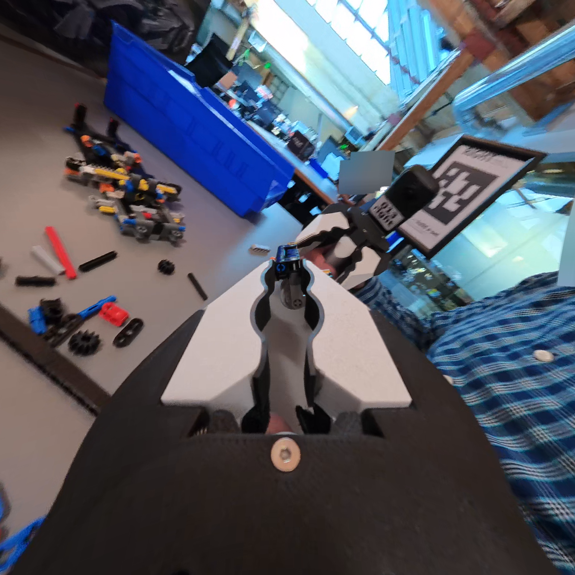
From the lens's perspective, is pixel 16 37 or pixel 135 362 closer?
pixel 135 362

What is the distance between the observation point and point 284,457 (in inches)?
2.05

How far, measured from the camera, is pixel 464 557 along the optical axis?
3.8cm

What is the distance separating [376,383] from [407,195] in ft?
0.902

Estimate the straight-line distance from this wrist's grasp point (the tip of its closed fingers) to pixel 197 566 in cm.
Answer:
12.9

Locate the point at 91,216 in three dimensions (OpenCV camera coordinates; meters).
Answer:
(-0.166, -0.061, 0.205)

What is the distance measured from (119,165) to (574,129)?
423.2 centimetres

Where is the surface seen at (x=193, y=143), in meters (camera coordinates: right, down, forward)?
(-0.144, -0.220, 0.370)

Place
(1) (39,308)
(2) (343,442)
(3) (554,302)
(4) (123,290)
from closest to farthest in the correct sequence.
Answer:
(2) (343,442), (1) (39,308), (4) (123,290), (3) (554,302)

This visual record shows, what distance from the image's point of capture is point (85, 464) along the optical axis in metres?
0.051

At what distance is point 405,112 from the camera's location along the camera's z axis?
15.674ft

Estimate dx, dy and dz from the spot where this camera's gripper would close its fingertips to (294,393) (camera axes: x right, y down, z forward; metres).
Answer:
(0.006, 0.111, 0.065)

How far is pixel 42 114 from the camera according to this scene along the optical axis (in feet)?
0.842

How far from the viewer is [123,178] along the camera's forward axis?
231 mm

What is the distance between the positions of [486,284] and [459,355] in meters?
4.371

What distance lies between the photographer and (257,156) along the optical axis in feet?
1.170

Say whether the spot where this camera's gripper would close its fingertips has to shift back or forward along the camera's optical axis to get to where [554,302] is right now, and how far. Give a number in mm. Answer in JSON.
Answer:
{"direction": "forward", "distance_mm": 121}

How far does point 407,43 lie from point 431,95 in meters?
2.041

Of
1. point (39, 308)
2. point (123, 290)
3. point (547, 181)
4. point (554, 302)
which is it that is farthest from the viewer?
point (547, 181)

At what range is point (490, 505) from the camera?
0.046 metres

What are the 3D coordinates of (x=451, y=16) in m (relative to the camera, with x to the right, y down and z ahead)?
(1.970, -3.254, 2.898)

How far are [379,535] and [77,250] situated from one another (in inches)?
8.87

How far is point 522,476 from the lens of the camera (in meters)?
0.165

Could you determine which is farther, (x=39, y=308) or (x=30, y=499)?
(x=39, y=308)

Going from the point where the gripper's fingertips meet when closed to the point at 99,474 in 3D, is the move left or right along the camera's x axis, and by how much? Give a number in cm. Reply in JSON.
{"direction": "left", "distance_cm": 3.9}

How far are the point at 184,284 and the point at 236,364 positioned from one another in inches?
6.65

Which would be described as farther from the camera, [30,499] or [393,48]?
[393,48]
